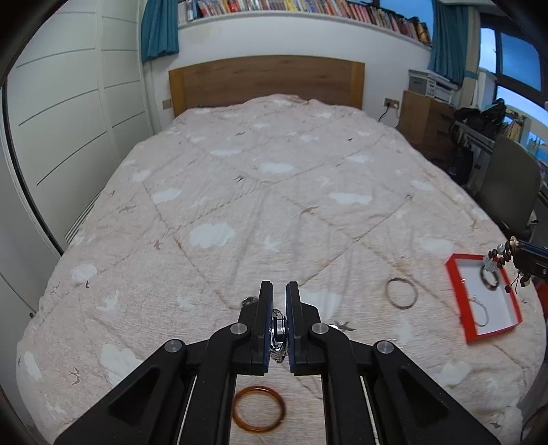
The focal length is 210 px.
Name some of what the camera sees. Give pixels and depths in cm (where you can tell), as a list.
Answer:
- thin bangle [401, 293]
- red tray [467, 317]
- bed [274, 191]: 57.4 cm
- amber bangle [258, 408]
- metal bracelet [277, 334]

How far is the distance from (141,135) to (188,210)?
1.39 metres

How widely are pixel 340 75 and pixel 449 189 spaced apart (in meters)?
1.29

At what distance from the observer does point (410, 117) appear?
1.41m

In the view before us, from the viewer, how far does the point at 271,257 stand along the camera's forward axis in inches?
15.82

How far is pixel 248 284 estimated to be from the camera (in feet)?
1.18

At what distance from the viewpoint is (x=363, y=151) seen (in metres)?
0.83

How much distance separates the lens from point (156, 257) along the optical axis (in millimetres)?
399

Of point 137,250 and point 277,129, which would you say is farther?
point 277,129

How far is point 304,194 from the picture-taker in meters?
0.57

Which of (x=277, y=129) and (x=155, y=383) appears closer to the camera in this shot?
(x=155, y=383)

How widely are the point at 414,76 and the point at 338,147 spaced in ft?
4.66

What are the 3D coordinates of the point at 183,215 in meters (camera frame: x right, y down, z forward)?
(-0.243, -0.044, 0.502)

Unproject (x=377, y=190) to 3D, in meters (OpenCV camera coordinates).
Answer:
(0.307, -0.131, 0.596)

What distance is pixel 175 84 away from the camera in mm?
1224

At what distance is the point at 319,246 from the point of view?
422mm

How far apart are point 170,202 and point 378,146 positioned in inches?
36.74
